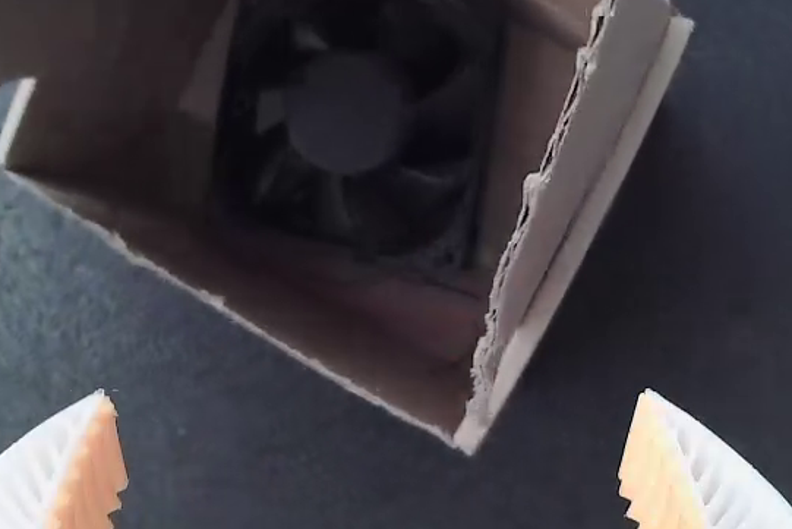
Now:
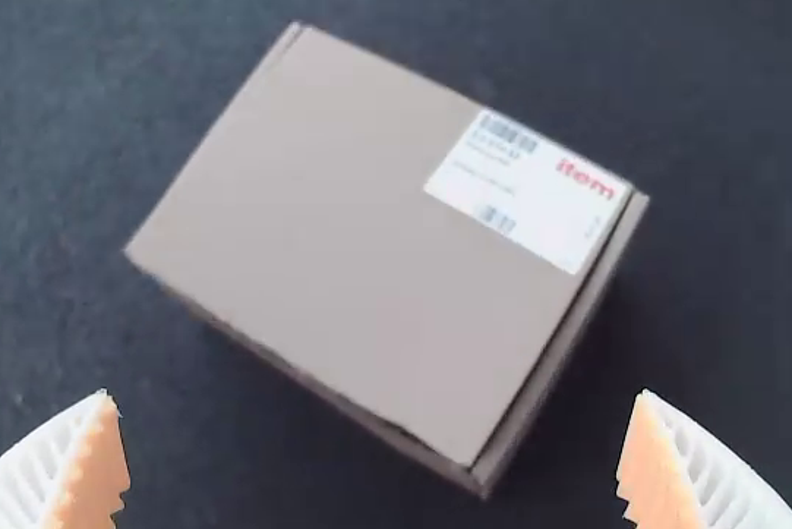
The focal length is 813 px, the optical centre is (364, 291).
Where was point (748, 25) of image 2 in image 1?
out of view
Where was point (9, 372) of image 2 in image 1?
out of view
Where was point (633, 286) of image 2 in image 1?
[684, 115]
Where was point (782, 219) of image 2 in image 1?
out of view
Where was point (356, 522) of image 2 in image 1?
[339, 433]
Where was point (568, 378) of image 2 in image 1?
[601, 242]
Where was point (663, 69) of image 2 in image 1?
out of view
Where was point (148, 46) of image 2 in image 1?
out of view
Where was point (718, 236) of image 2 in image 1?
out of view
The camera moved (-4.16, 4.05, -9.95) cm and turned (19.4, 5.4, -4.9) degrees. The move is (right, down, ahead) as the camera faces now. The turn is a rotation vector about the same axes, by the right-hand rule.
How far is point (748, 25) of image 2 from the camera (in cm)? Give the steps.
In image 1: out of view, so can't triangulate
Estimated depth ≈ 41.1 cm
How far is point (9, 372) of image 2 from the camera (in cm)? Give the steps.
In image 1: out of view, so can't triangulate
Estimated depth ≈ 41.7 cm
